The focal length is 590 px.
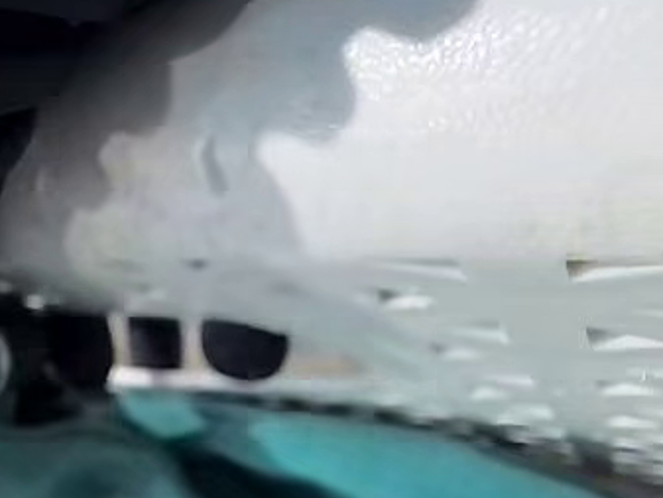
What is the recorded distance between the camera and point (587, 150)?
5.2 centimetres

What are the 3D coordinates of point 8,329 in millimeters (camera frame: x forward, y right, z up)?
(93, -55, -13)

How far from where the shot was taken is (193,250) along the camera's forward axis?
74 mm

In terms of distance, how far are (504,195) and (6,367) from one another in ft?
0.264

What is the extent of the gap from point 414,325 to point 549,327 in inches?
0.64

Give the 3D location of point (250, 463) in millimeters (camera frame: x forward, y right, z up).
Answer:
(120, -17, -45)

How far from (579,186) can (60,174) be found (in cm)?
5.6

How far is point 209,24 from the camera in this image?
6.1cm

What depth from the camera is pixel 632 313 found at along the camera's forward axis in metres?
0.065

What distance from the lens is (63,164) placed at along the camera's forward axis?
70mm

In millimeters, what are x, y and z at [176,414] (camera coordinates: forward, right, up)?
(115, -31, -34)

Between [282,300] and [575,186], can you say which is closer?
[575,186]

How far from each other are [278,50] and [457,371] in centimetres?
5.8

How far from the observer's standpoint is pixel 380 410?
12.1 centimetres

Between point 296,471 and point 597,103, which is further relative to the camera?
point 296,471

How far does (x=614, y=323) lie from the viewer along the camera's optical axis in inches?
2.68

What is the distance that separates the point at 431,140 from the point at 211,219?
0.027 metres

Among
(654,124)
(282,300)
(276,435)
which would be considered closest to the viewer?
(654,124)

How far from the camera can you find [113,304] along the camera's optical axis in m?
0.092

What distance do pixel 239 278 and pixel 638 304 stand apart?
0.044m

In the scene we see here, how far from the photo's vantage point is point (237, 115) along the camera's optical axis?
63mm

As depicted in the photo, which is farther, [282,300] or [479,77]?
[282,300]

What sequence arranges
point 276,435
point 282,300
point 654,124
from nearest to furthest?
point 654,124 < point 282,300 < point 276,435
